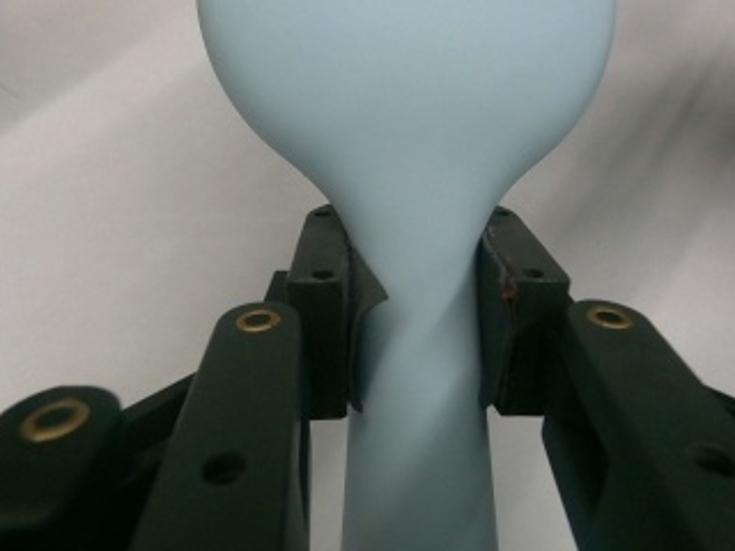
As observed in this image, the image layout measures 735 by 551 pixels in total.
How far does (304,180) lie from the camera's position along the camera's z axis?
0.179 metres

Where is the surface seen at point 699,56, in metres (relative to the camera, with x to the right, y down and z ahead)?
(0.155, -0.103, 0.227)

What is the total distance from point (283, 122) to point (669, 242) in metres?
0.159

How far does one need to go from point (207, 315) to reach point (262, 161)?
61mm

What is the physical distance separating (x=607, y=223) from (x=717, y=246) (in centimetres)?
4.2

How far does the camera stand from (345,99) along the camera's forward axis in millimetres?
75

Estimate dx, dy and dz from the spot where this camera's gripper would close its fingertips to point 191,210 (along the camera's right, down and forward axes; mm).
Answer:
(-67, -18, 63)

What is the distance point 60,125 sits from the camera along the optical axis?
18.3cm

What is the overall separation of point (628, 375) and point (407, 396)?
0.121 feet

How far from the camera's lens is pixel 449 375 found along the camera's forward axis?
0.282ft

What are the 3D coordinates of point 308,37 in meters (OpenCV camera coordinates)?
(-0.008, -0.034, 0.071)

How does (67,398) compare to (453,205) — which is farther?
(453,205)

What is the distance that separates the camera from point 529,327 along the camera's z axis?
0.248 ft

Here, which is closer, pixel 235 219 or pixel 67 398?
pixel 67 398

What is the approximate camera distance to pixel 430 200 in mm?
82

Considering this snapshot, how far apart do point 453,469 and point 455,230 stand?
41 mm

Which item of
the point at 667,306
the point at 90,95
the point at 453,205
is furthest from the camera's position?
the point at 90,95

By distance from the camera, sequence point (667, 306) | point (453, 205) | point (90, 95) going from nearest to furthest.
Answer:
point (453, 205)
point (667, 306)
point (90, 95)

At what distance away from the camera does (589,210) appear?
18.2 cm

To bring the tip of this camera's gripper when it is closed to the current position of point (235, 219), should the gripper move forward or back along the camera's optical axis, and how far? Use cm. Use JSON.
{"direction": "forward", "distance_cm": 6.3}

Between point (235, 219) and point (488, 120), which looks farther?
point (235, 219)

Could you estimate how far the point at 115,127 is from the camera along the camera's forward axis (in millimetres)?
184

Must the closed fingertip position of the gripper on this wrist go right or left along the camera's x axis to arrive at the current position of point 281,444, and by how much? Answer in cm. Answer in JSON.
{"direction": "left", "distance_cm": 1.7}

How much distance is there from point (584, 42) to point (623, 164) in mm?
135

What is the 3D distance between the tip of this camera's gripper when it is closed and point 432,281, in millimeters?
22

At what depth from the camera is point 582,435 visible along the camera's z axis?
0.066 metres

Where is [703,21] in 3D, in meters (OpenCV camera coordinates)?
(0.165, -0.125, 0.238)
